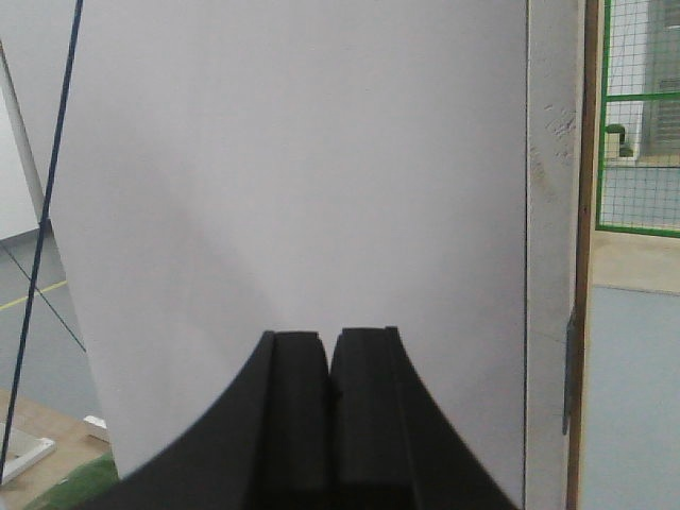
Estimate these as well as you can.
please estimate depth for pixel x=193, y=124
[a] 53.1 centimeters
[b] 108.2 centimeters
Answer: a
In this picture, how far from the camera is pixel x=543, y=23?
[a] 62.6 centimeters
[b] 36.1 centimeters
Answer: b
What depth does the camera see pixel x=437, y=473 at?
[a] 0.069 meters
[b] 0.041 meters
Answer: a
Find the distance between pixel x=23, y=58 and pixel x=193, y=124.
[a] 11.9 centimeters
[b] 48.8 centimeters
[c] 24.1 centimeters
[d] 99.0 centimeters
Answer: c
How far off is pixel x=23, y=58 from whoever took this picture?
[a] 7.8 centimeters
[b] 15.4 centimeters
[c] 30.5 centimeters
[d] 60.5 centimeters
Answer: d
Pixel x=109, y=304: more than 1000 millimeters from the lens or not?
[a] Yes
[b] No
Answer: b
